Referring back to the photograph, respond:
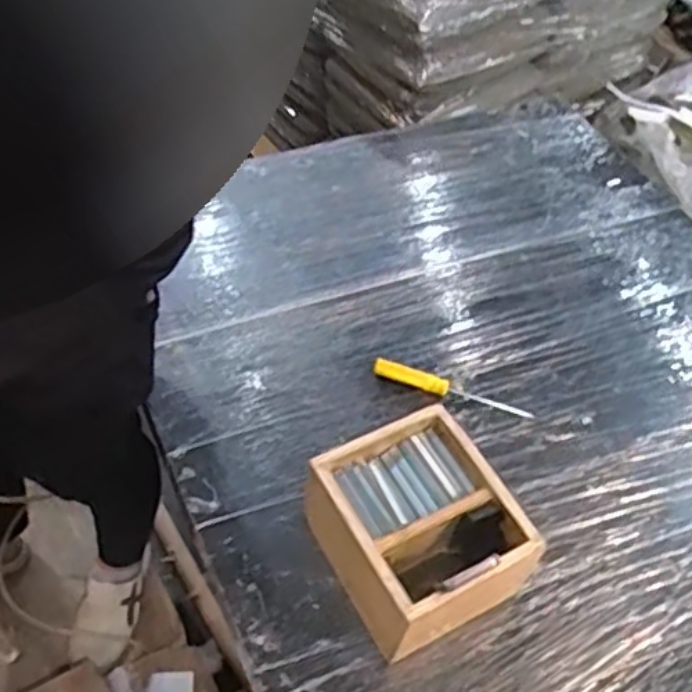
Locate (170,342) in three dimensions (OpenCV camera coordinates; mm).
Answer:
(-264, -5, 1217)

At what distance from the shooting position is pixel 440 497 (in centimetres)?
95.9

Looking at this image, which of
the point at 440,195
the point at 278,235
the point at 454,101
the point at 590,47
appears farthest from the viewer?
the point at 590,47

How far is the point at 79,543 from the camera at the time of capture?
1640 mm

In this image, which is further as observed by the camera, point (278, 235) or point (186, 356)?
point (278, 235)

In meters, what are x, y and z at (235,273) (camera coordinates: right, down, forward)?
(-0.180, -0.119, 1.318)

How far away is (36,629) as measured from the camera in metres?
1.439

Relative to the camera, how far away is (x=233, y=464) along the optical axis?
3.501 feet

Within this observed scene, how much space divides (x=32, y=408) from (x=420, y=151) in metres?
0.965

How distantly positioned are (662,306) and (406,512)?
0.660 m

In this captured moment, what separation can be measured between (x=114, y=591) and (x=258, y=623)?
2.269 feet

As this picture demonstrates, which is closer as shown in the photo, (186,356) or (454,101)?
(186,356)

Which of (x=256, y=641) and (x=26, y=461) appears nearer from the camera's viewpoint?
(x=256, y=641)

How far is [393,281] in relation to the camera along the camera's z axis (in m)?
1.317

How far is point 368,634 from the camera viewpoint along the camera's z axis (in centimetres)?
93.1

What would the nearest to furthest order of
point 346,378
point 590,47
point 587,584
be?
point 587,584
point 346,378
point 590,47

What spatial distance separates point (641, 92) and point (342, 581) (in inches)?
73.26

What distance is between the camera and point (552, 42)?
202.4 cm

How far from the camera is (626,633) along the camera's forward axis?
97.2cm

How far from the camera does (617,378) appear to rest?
1225mm

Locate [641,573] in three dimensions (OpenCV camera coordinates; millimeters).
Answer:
(375, 289, 1024)

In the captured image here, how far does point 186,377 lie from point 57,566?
28.01 inches

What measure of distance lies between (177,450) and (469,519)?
15.83 inches
